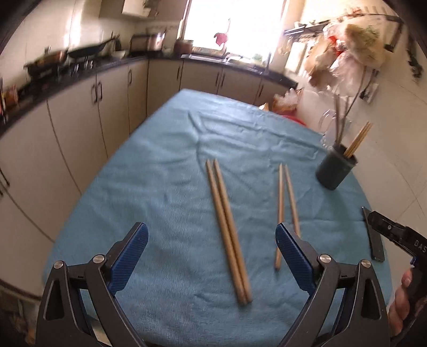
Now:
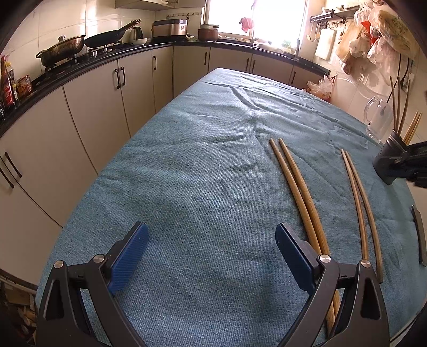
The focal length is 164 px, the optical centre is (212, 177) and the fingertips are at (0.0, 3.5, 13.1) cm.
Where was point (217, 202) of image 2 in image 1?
[160, 206]
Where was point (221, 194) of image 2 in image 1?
[163, 200]
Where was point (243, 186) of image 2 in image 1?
[179, 195]
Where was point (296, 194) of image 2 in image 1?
[216, 201]
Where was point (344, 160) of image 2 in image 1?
[279, 172]
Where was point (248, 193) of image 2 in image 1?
[182, 200]
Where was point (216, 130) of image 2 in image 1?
[166, 155]
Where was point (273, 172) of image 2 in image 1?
[203, 185]
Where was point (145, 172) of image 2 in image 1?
[117, 186]
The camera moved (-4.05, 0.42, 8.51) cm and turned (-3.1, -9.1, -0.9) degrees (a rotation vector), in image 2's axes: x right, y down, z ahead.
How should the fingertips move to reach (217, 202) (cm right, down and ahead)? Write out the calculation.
Match in image 1: (160, 206)
Lens distortion: too large to triangulate
Depth by eye ≈ 13.7 cm
Right of the camera = (x - centre x) · depth / focal length = (217 - 212) · 13.7 / 164 = 0.4 cm
Down from the camera = (y - centre y) · depth / focal length = (202 - 177) · 13.7 / 164 = 2.1 cm
From the fingertips = (right, down, depth) - fingertips = (0.4, 2.1, 13.7) - (0.0, 3.5, 13.1) = (0.4, -1.4, 0.6) cm
Between the fingers? maybe
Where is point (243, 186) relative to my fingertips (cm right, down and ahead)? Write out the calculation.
Match in image 1: (179, 195)
Lens distortion: small
Without the rotation = (179, 195) rotated by (3.1, 9.1, 0.9) degrees = (205, 185)
Shift in x = 205 - 243 = -38 px
Pixels from centre = 205 - 212 = -7 px
Depth = (focal length · move right - pixels from centre · move ahead) / shift = (164 · (-4.05) - (-7) · 8.51) / (-38) = (-664.2 - (-59.57)) / (-38) = -604.63 / (-38) = 15.9 cm
Right of the camera = (x - centre x) · depth / focal length = (243 - 212) · 15.9 / 164 = 3.0 cm
Down from the camera = (y - centre y) · depth / focal length = (186 - 177) · 15.9 / 164 = 0.9 cm
From the fingertips = (right, down, depth) - fingertips = (3.0, 0.9, 15.9) - (0.0, 3.5, 13.1) = (3.0, -2.6, 2.8) cm
Between the fingers? no
